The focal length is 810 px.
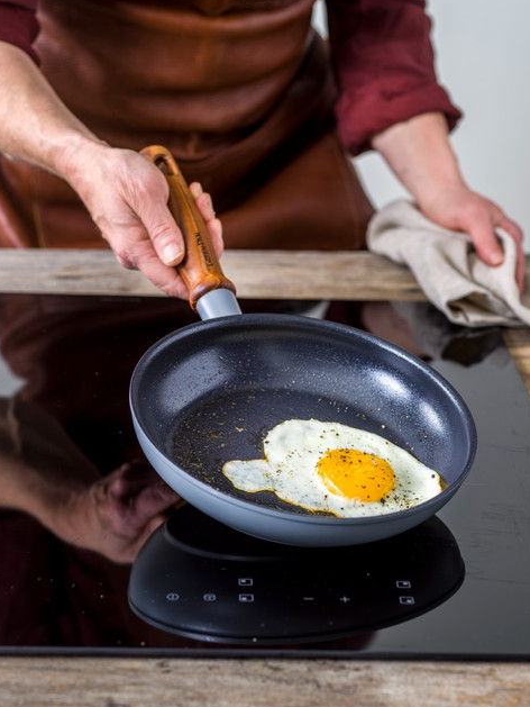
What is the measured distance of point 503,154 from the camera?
10.5 ft

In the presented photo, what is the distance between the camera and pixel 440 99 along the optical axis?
56.1 inches

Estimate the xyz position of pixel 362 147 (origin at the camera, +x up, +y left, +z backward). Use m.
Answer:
(0.38, -0.18, -1.49)

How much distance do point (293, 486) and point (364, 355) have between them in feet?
0.76

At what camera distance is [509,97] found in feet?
10.1

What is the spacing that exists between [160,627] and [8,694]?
4.7 inches

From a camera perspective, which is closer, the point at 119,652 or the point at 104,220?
the point at 119,652

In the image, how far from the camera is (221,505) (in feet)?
2.12

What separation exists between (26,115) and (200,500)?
692 mm

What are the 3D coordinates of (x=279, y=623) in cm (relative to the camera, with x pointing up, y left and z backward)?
(-21, -1, -64)

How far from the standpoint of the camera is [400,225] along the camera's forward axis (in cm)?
135

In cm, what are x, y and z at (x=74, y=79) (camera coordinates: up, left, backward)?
(46, 32, -135)

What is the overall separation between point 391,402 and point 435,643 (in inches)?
13.0

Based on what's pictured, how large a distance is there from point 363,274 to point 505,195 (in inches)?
86.7

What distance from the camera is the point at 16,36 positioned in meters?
1.15

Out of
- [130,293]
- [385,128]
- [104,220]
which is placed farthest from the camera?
[385,128]

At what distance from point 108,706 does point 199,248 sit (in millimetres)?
517

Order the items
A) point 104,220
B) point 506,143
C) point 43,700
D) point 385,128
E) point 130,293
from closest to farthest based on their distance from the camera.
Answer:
1. point 43,700
2. point 104,220
3. point 130,293
4. point 385,128
5. point 506,143

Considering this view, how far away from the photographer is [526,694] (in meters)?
0.60

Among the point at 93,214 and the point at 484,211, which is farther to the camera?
the point at 484,211

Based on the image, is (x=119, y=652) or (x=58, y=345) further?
(x=58, y=345)

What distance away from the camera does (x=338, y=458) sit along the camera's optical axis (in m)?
0.78

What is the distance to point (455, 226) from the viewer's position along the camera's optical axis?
4.29ft
